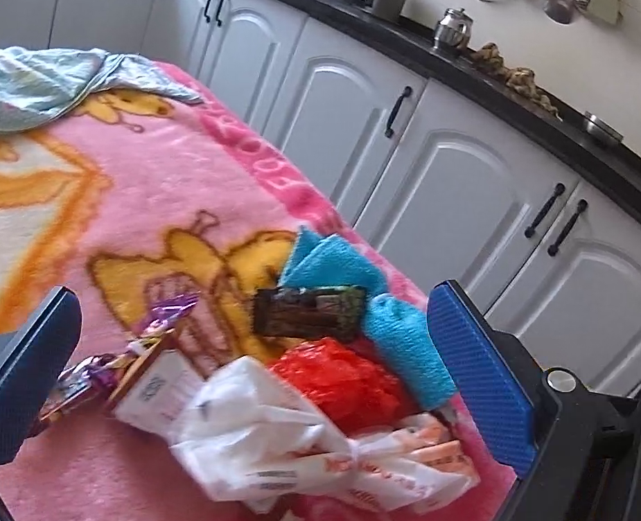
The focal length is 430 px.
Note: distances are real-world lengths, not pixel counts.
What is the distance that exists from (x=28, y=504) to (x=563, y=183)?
0.884 meters

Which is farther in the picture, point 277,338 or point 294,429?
point 277,338

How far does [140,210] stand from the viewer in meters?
0.356

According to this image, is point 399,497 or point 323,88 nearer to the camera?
point 399,497

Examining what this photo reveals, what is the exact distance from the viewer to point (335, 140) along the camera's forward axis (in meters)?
1.058

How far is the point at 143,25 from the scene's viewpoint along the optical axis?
1.448m

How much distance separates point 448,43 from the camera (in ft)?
3.564

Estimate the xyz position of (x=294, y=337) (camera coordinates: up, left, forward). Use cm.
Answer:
(-5.5, 1.8, 30.2)

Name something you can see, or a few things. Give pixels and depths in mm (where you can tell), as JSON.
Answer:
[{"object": "dark snack wrapper", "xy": [308, 310], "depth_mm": 288}, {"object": "red plastic bag", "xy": [332, 373], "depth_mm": 238}, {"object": "crumpled white plastic bag", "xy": [284, 435], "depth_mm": 183}, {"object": "purple wrapper", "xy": [152, 325]}]

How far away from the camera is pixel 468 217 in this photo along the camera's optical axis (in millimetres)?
886

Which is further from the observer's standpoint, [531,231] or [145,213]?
[531,231]

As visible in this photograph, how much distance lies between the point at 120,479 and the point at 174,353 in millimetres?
82

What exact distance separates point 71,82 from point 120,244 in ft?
0.939

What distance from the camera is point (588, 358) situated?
2.514 feet

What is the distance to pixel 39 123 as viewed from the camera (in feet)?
1.215

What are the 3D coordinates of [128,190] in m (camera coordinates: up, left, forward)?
(0.063, 0.180, 0.370)

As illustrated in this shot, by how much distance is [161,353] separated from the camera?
193mm

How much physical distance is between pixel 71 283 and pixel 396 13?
56.67 inches
